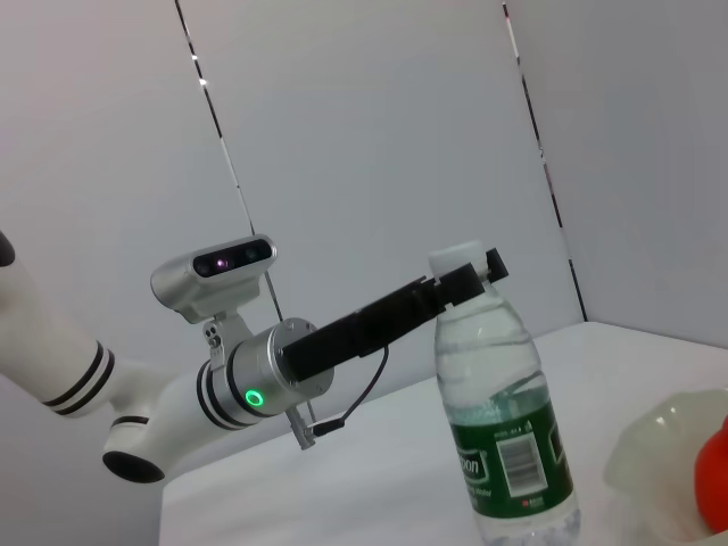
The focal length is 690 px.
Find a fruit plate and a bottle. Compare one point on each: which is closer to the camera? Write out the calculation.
Fruit plate: at (660, 456), depth ≈ 47.4 cm
Bottle: at (506, 445), depth ≈ 38.6 cm
Compare the depths: 38.6 < 47.4
Closer: bottle
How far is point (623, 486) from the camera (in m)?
0.429
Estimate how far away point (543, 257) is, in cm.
94.8
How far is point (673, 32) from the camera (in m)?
0.645
